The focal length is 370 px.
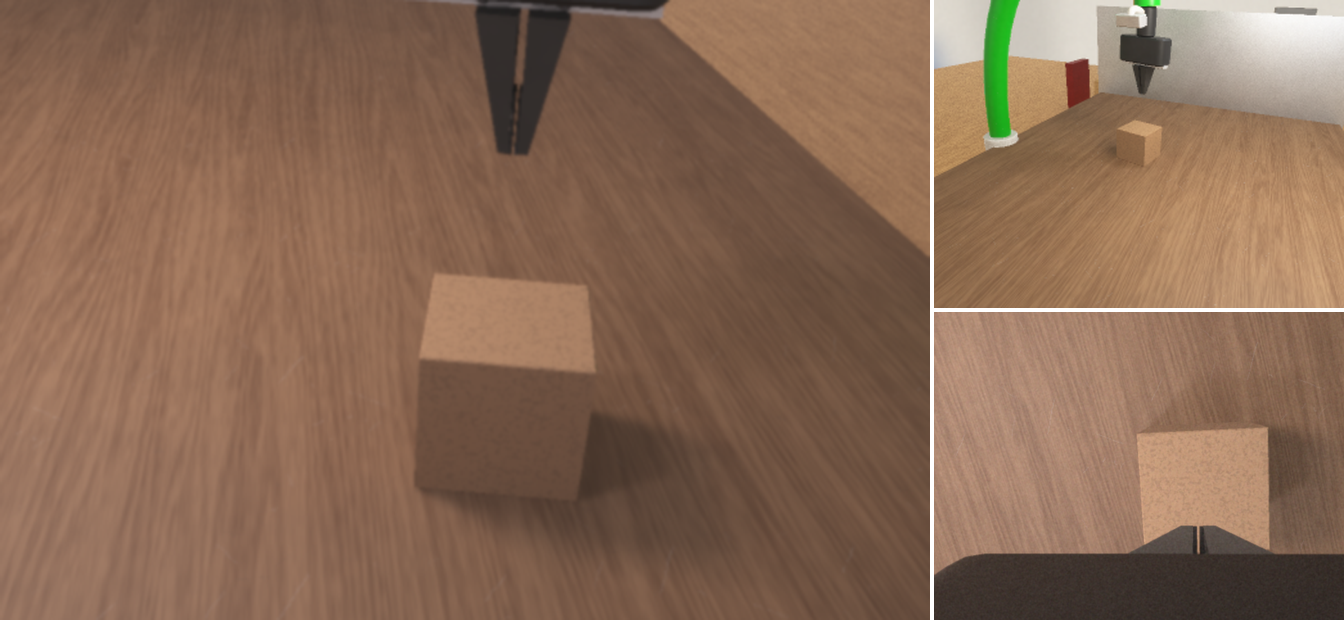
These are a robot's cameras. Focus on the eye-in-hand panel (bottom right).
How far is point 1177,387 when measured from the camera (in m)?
0.318

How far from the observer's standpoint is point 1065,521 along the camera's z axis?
1.151 ft

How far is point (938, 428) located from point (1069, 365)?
0.424 feet

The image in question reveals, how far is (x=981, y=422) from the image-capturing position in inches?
13.61

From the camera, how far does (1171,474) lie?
0.246 metres

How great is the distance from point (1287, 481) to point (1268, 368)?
99mm

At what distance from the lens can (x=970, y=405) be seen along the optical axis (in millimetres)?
344

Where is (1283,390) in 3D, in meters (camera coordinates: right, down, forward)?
(0.122, -0.064, 0.306)

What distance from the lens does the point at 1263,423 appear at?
31.2cm

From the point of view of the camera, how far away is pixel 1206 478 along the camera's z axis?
24.3cm

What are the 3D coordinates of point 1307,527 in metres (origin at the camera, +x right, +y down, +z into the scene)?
(0.151, 0.055, 0.322)

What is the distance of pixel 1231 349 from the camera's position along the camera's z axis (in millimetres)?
306

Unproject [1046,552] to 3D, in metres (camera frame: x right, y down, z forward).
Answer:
(-0.083, 0.079, 0.358)

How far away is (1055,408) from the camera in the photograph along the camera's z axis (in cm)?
33.5

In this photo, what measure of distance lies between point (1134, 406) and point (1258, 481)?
0.134m
